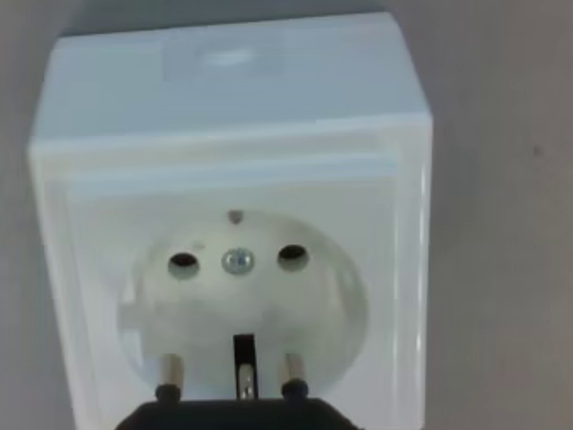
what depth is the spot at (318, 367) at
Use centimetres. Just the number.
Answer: 17.5
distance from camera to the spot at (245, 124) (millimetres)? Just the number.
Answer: 154
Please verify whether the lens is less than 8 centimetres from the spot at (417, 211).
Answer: No
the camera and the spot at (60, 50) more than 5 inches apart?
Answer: Yes
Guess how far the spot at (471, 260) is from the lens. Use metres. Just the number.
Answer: 0.222
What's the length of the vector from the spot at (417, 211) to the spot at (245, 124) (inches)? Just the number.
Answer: 1.1
